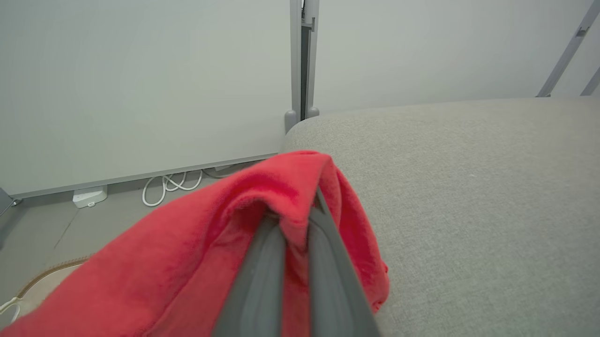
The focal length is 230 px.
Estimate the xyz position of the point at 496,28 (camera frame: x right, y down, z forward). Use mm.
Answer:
(654, -458, 714)

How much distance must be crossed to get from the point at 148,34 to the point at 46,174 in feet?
1.805

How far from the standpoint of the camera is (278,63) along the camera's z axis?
64.1cm

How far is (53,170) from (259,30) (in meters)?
0.741

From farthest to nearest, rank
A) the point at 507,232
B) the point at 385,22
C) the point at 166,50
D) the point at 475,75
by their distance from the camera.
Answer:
the point at 475,75 > the point at 385,22 > the point at 166,50 > the point at 507,232

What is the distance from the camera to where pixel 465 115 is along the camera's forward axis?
0.447 meters

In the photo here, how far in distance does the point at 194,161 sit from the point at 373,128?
0.605 meters

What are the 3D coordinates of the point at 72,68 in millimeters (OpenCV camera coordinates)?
(-540, -237, 519)

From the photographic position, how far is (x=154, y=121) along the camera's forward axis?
25.67 inches

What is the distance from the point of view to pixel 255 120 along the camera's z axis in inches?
28.83

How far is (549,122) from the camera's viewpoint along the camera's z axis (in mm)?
418

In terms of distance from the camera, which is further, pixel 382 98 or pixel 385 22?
pixel 382 98

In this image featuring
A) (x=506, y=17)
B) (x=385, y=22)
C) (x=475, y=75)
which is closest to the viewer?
(x=385, y=22)

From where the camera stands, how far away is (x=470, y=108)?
47.8 centimetres

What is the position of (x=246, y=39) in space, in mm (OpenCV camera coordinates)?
(-133, -328, 583)

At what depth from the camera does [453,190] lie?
0.922 feet

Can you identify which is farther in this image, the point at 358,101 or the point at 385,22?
the point at 358,101

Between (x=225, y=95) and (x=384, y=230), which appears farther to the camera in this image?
(x=225, y=95)

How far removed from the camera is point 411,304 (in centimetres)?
19.6

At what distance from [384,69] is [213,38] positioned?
51.3 cm

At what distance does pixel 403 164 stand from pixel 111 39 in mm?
677

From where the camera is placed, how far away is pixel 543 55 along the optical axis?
82.7 centimetres

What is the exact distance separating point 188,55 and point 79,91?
0.289 m
